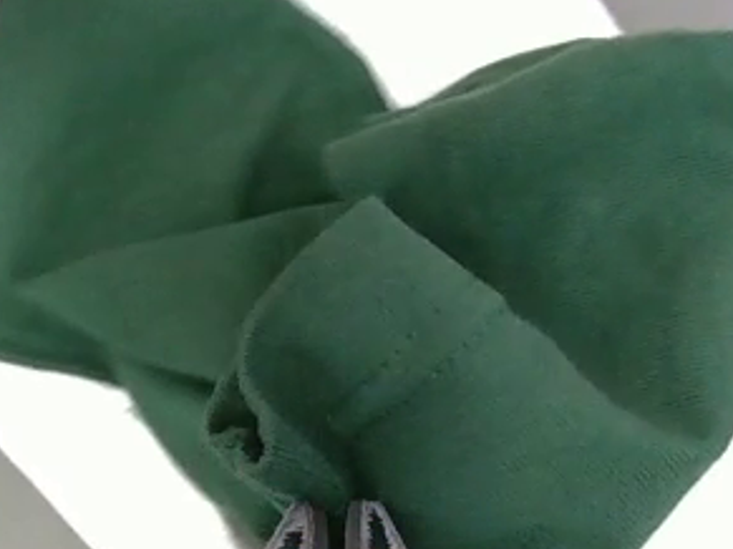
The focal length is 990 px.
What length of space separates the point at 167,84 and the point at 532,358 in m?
0.10

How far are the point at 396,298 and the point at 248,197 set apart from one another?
75mm

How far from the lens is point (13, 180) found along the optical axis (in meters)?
0.19

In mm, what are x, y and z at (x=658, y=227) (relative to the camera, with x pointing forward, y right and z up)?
(161, 47, 7)

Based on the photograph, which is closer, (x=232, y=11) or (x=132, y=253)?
(x=132, y=253)

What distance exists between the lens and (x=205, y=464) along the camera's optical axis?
19.2 centimetres

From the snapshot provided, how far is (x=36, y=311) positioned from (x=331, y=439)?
0.314 feet

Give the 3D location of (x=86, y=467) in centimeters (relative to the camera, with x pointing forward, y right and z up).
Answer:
(21.8, -6.3, -4.3)

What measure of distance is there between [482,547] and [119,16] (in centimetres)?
12.3

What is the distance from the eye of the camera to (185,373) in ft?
0.58

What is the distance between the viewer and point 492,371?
0.13 meters

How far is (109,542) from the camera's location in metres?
0.22

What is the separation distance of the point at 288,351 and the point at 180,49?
0.09 metres

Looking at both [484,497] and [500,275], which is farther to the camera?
[500,275]

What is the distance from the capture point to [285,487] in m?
0.14

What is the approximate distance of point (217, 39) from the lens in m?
0.20

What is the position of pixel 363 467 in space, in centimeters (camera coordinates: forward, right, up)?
(13.5, 0.0, -2.7)

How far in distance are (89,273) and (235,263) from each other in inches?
1.05

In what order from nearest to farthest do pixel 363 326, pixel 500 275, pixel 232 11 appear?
pixel 363 326
pixel 500 275
pixel 232 11

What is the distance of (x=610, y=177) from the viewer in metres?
0.16

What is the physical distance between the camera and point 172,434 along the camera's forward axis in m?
0.19

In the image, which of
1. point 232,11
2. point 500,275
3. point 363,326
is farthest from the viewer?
point 232,11

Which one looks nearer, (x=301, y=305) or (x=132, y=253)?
(x=301, y=305)
